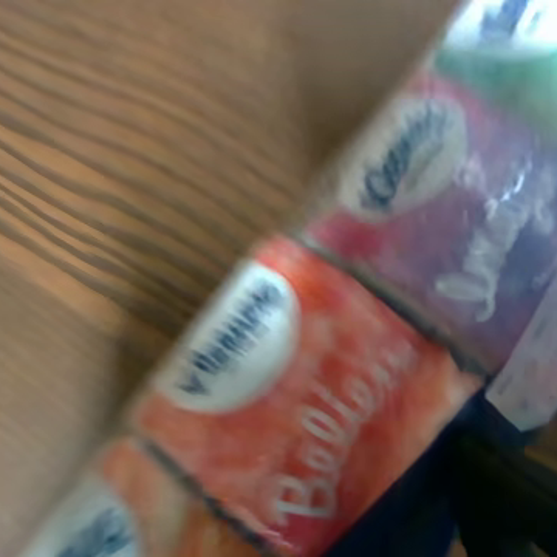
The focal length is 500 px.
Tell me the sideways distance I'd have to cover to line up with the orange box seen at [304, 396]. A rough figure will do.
Right 2 cm
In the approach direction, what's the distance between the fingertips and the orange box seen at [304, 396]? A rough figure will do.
1 cm
